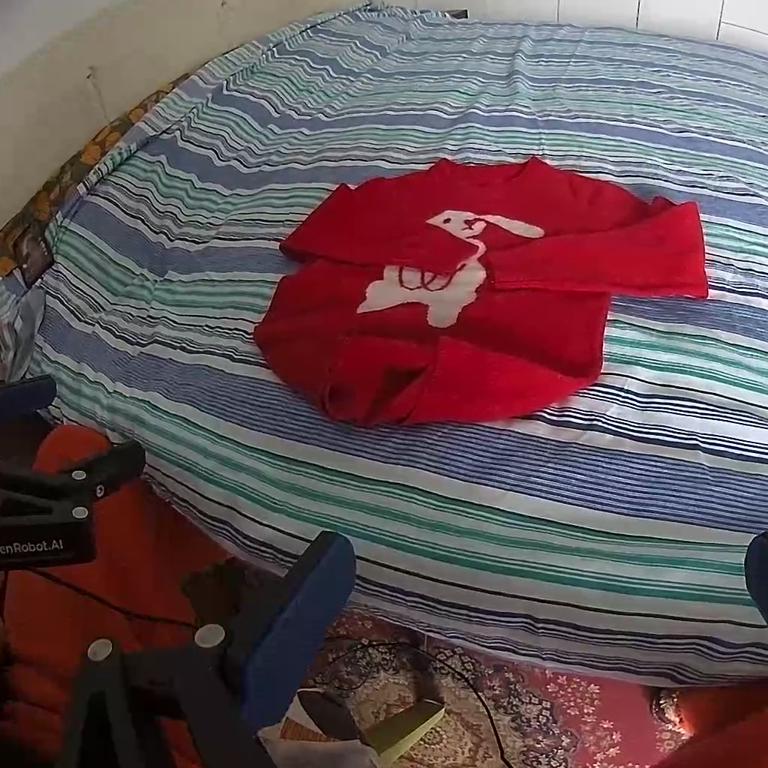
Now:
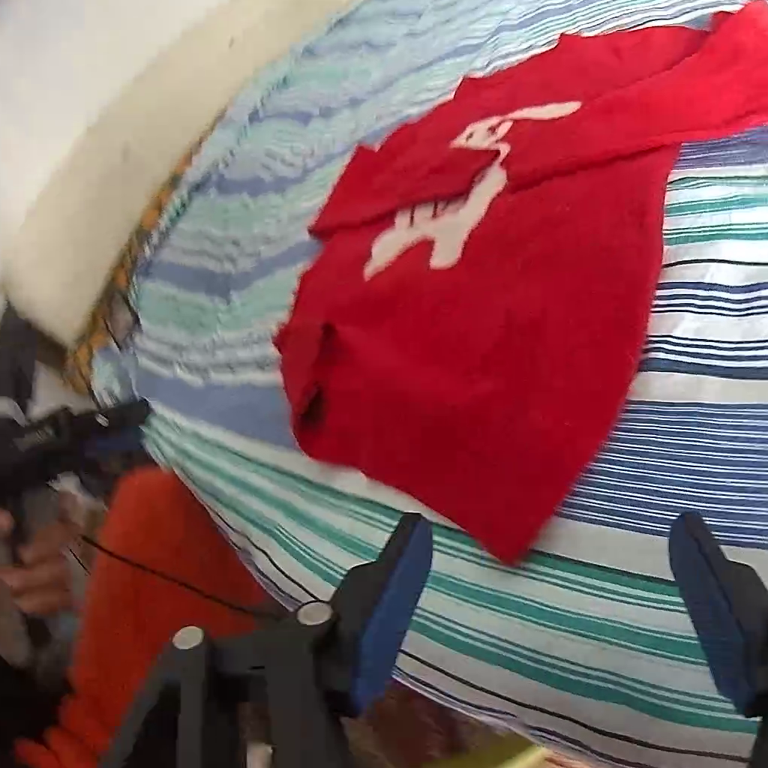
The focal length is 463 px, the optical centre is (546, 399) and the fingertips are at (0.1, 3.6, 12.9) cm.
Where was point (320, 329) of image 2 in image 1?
[333, 346]
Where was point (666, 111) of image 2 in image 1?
[608, 266]
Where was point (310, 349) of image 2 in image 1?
[319, 359]
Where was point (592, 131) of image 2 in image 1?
[555, 264]
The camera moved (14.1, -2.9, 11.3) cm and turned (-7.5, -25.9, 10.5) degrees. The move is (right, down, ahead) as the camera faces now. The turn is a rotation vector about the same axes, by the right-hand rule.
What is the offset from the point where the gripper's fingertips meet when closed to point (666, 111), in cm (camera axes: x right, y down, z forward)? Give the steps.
Match in image 1: (608, 266)
Lens distortion: too large to triangulate
Depth: about 25.1 cm
Right of the camera: about 7.8 cm
Down from the camera: about -18.8 cm
From the fingertips = (right, down, depth) - fingertips = (7.8, -18.8, 25.1) - (0.1, 3.6, 12.9) = (7.7, -22.4, 12.2) cm
If I closed now, would that point be between the fingertips? no
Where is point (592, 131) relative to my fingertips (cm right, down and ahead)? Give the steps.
Match in image 1: (555, 264)
Lens distortion: large, but it mostly cancels out here
Corrected for the turn = (555, 264) rotated by (7.5, 25.9, -10.5) degrees = (750, 155)
Parallax in x = 750 - 592 = 158 px
Pixels from centre = 750 - 546 = 204 px
Depth = (focal length * move right - pixels from centre * move ahead) / parallax = (463 * 14.1 - 204 * 11.3) / 158 = (6528.3 - 2305.2) / 158 = 4223.1 / 158 = 26.7 cm
Right of the camera: about 3.0 cm
Down from the camera: about -17.7 cm
From the fingertips = (right, down, depth) - fingertips = (3.0, -17.7, 26.7) - (0.1, 3.6, 12.9) = (2.9, -21.3, 13.8) cm
If I closed now, would that point be between the fingertips? no
